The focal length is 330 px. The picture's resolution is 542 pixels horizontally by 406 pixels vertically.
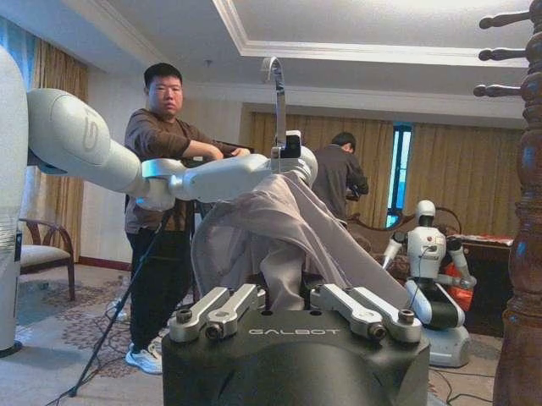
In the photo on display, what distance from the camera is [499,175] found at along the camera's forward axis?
14.667 feet

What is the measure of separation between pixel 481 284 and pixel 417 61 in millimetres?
2182

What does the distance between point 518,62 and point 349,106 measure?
1.75m

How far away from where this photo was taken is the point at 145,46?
3403 mm

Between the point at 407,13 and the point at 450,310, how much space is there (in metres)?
2.32

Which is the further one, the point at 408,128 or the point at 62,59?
the point at 408,128

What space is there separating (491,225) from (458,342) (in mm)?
3002

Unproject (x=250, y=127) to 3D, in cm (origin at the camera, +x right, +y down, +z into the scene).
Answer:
(-23.9, -114.3, 477.2)

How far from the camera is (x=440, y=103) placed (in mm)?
4071

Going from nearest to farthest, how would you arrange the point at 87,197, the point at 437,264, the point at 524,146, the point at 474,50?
the point at 524,146 < the point at 437,264 < the point at 474,50 < the point at 87,197

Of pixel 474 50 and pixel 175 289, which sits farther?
pixel 474 50

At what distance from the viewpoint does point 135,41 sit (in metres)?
3.23

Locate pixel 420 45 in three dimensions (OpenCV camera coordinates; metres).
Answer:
(1.482, -1.562, 3.166)

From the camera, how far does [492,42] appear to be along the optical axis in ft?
9.67

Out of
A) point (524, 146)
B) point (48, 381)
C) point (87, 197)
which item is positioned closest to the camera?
point (524, 146)

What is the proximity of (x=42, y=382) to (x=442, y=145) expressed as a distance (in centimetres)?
494.4

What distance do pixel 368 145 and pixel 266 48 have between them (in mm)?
2076

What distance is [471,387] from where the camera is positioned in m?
1.97

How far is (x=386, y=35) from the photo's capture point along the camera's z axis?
3.04m

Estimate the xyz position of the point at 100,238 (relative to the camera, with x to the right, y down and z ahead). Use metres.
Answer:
(-2.000, 0.389, 3.967)

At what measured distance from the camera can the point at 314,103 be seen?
14.052 ft

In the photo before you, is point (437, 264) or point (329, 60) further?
point (329, 60)

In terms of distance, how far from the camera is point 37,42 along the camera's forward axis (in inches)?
124.25
